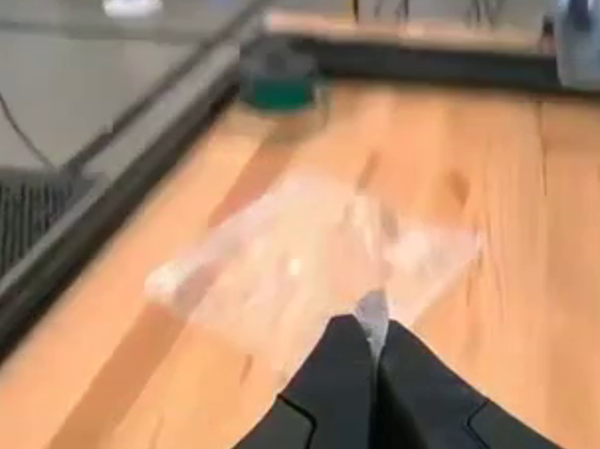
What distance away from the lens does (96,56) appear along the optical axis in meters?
2.836

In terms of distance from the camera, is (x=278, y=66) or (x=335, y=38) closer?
(x=278, y=66)

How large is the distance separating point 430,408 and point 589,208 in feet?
1.318

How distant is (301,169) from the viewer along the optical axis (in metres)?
0.486

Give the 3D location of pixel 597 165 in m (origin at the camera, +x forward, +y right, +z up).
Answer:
(0.475, 0.222, 0.044)

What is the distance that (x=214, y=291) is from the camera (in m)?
0.375

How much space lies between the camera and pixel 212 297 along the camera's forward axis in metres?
0.370

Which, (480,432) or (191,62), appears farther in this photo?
(191,62)

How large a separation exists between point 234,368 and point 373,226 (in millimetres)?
145

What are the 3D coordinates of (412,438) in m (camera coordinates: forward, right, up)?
(0.071, 0.013, -0.024)

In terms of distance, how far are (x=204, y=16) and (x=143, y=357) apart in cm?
311.1

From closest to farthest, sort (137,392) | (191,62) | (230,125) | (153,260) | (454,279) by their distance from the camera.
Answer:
(137,392) < (454,279) < (153,260) < (230,125) < (191,62)

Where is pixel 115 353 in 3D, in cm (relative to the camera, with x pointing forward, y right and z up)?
(33.7, -9.7, -6.8)

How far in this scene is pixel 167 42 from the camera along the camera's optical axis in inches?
115.97

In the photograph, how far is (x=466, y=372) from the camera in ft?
1.038

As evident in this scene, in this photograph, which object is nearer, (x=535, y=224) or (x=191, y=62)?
(x=535, y=224)

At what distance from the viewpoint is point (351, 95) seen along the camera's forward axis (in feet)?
1.934

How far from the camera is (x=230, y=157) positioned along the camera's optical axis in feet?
1.654

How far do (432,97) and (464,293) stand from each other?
0.868 ft

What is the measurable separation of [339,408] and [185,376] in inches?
10.41

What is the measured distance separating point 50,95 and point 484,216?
240.5 cm

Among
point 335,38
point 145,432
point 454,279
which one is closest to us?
point 145,432

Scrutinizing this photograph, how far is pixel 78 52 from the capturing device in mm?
2890
